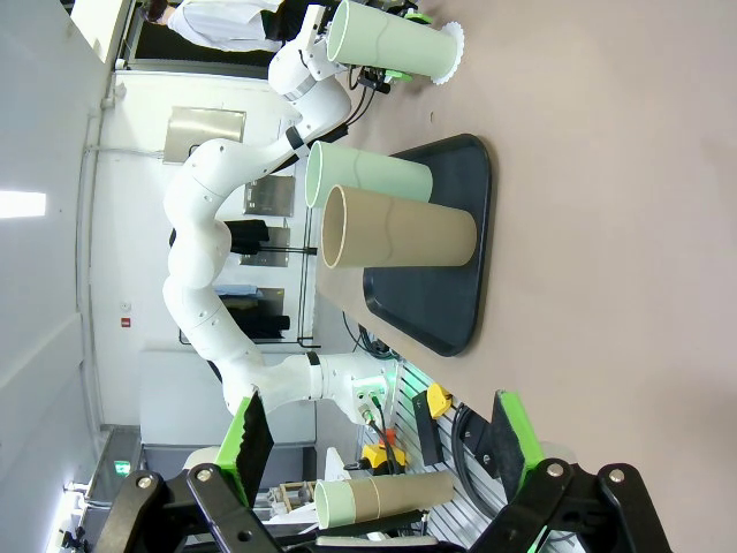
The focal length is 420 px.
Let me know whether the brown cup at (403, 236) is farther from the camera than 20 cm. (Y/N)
Y

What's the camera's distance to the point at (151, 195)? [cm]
377.6

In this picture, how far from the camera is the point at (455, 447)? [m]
0.702

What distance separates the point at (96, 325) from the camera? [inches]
148.3

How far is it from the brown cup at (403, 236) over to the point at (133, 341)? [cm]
439.0

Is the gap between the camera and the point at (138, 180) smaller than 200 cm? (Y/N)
N

